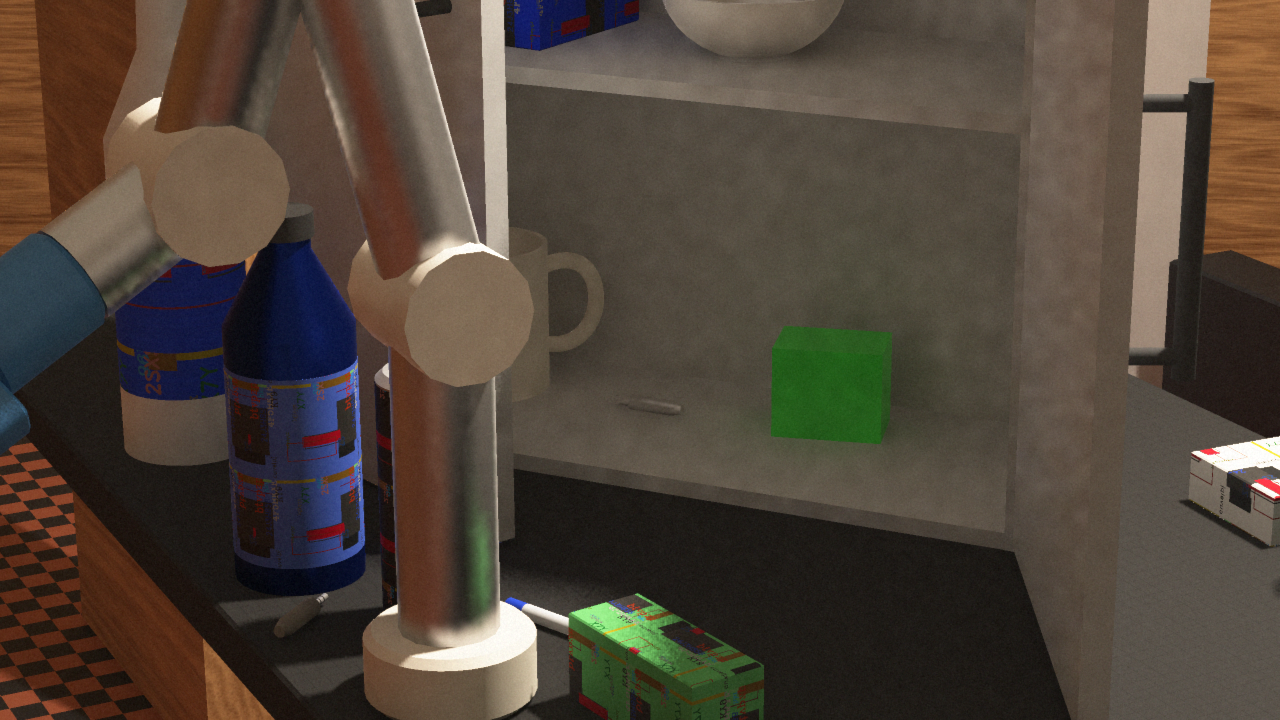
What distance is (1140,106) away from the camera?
3.693ft

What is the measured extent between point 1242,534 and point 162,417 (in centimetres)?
60.9

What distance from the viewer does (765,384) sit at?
1653 mm

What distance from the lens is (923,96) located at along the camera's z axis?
1.400 m

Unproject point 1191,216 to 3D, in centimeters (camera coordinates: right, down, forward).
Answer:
(23.8, -6.2, 116.6)

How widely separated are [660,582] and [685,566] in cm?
2.5

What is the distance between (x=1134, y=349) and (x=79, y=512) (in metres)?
1.993

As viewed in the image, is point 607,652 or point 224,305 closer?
point 607,652

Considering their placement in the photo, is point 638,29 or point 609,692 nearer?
point 609,692

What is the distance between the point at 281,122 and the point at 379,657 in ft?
1.311

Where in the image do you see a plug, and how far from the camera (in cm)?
(299,616), 133.6 cm

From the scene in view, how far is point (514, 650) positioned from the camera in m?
1.238

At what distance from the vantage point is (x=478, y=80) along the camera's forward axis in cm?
135.9

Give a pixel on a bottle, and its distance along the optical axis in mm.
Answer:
[293, 421], 1349 mm

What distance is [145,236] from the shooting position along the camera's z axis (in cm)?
114.8

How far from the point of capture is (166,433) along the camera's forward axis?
1.552 m

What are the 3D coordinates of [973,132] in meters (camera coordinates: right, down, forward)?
(0.191, -0.131, 1.548)

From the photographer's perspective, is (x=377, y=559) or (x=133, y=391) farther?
(x=133, y=391)

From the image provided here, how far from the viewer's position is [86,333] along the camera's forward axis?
1.149 metres
